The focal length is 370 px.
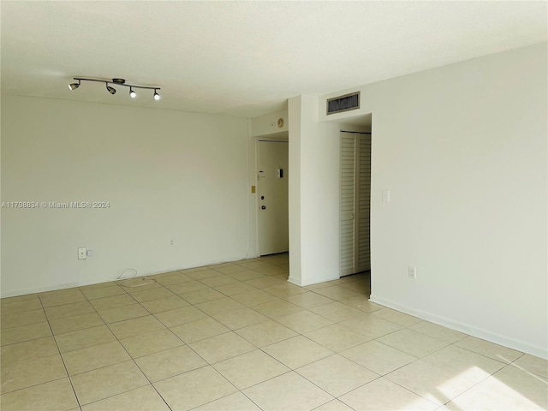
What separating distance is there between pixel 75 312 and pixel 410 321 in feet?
11.4

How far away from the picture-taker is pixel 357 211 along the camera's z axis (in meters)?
5.20

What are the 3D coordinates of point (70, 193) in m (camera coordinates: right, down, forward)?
(-2.64, -0.15, 4.80)

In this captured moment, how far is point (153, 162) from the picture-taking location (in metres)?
5.41

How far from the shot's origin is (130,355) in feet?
9.80

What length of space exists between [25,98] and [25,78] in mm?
873

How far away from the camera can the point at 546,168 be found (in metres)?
2.78

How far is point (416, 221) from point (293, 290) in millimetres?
1763

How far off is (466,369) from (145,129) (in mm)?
4745

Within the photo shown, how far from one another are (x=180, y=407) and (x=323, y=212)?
3063mm

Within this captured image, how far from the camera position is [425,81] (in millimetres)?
3533

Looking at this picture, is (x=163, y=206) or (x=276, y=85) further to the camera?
(x=163, y=206)

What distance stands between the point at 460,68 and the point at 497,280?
1.85m

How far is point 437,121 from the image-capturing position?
3449 millimetres

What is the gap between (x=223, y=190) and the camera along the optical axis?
610 centimetres

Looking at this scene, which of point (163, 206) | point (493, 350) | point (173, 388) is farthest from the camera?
point (163, 206)

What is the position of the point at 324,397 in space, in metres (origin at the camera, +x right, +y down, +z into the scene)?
(0.32, 1.24, 2.39)

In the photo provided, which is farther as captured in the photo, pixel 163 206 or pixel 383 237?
pixel 163 206

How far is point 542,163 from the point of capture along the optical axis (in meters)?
2.79

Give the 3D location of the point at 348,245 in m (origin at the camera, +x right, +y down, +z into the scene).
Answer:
(1.04, 0.56, 5.18)

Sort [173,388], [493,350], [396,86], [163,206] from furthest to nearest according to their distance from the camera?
[163,206] > [396,86] > [493,350] > [173,388]

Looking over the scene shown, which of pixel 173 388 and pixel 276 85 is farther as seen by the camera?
pixel 276 85

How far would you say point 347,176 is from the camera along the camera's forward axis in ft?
16.5
